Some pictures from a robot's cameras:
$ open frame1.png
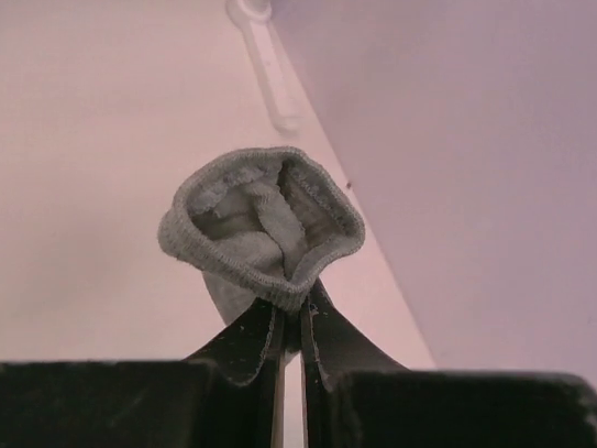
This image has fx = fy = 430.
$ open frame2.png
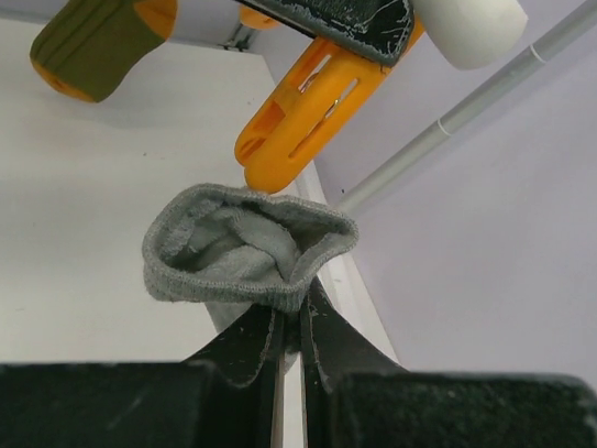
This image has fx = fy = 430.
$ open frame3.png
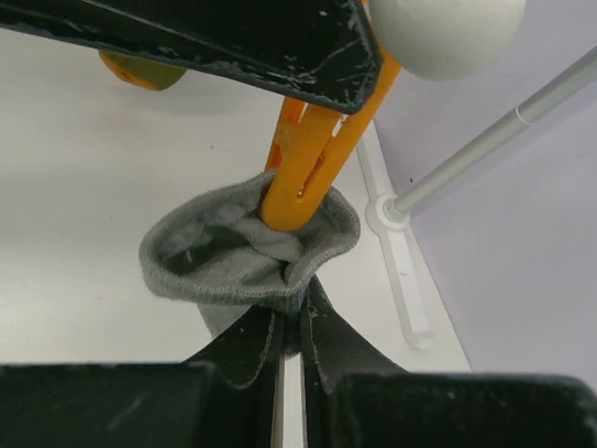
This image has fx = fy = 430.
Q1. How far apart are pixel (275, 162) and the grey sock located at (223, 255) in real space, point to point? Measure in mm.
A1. 29 mm

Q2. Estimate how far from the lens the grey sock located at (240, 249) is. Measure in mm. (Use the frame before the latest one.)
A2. 124 mm

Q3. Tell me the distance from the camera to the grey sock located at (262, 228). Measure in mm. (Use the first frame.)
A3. 128 mm

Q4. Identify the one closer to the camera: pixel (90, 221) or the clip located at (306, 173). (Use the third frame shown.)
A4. the clip located at (306, 173)

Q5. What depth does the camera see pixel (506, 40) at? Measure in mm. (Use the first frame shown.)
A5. 433 mm

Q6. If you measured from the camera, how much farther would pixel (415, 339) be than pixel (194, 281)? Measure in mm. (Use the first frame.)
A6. 176 mm

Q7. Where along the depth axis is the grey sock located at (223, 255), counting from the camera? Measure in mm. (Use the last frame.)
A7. 119 mm

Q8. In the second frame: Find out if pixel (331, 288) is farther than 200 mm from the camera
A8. yes

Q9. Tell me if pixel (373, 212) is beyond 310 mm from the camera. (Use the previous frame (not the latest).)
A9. yes

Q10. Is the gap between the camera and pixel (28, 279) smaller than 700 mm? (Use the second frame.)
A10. yes

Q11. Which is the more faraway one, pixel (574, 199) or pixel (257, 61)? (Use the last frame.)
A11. pixel (574, 199)

